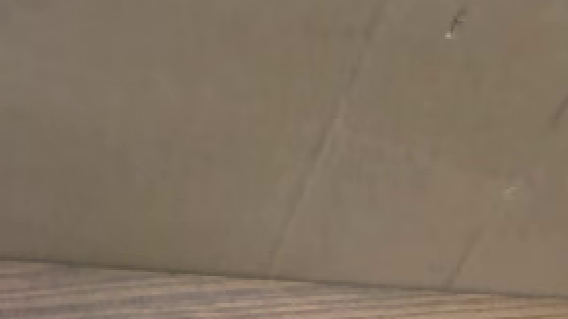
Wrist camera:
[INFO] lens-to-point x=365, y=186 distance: 44.2 cm.
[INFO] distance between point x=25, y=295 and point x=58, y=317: 2.5 cm.
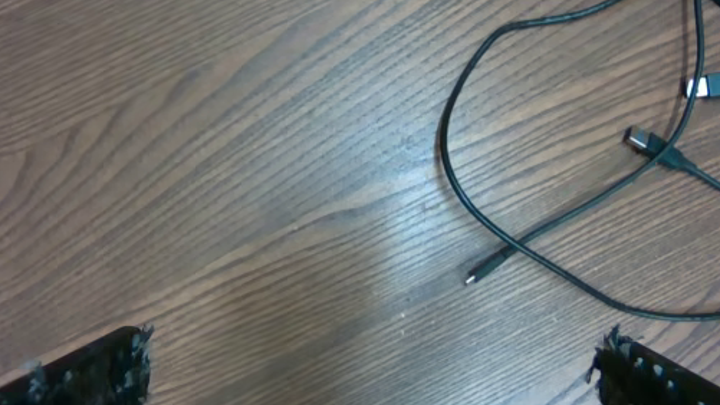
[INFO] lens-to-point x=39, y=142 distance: 30.6 cm.
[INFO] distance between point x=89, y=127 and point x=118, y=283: 10.2 cm.
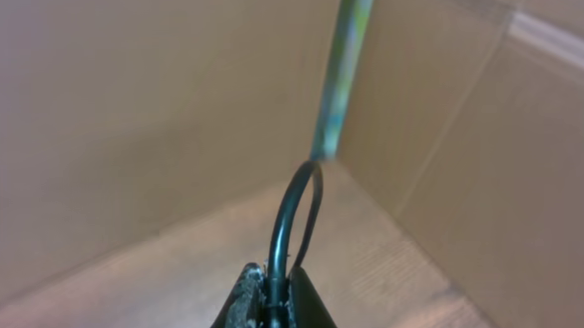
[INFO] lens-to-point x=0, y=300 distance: 52.9 cm.
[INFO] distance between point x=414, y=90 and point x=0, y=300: 76.7 cm.
